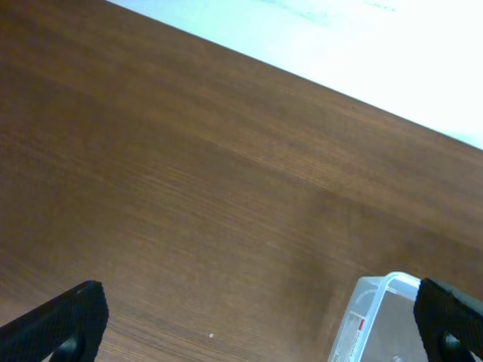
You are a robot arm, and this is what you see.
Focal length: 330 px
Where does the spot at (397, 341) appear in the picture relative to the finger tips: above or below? The spot at (397, 341) appears below the finger tips in the picture.
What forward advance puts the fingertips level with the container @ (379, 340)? Close to 220 mm.
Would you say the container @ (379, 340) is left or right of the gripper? Easy: right.
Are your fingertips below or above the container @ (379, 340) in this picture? In the picture, the fingertips are above the container @ (379, 340).
